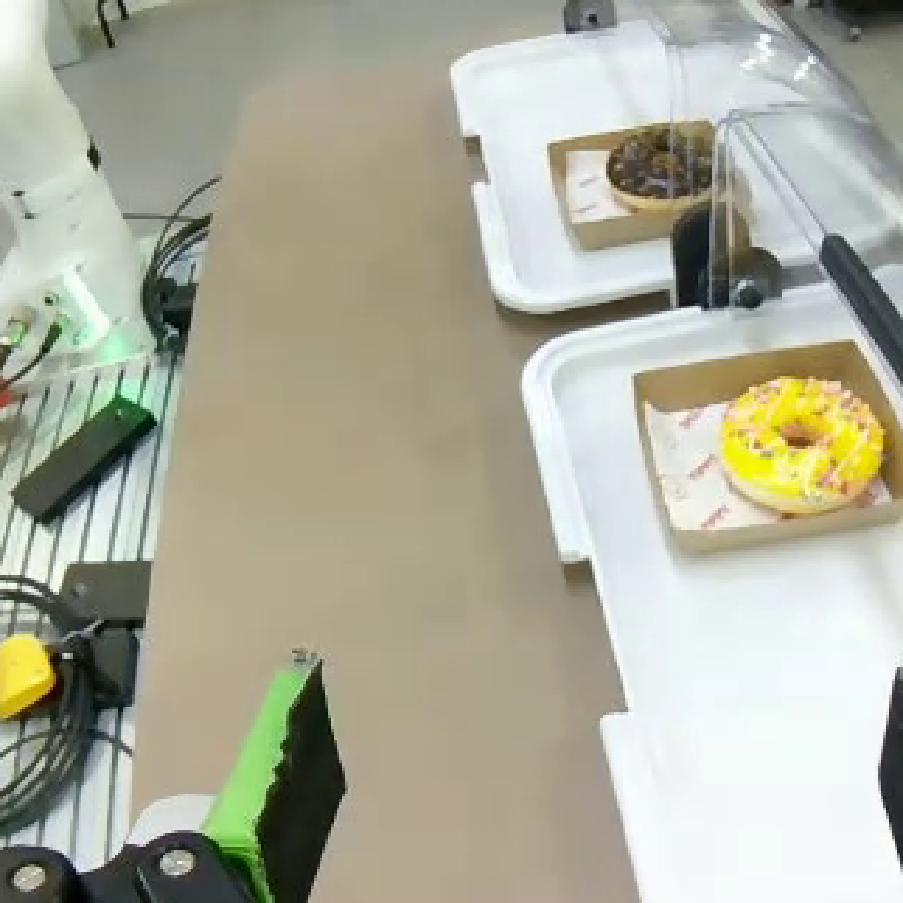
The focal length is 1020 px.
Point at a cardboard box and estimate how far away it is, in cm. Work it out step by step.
Location: (691, 388)
Opposite edges: (646, 467), (898, 426)
Size in pixels = √((898 - 646)² + (467 - 426)²) = 255 px
Actual size ≈ 14.9 cm
Depth = focal length · actual size / size in pixels = 1020 · 14.9 / 255 = 59.6 cm
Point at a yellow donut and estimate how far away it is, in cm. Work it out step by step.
Location: (803, 444)
Opposite edges: (722, 445), (884, 445)
Size in pixels = 884 - 722 = 162 px
Actual size ≈ 9.2 cm
Depth = focal length · actual size / size in pixels = 1020 · 9.2 / 162 = 57.9 cm
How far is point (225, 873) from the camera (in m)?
0.09
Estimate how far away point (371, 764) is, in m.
0.49
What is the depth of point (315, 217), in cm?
87.0
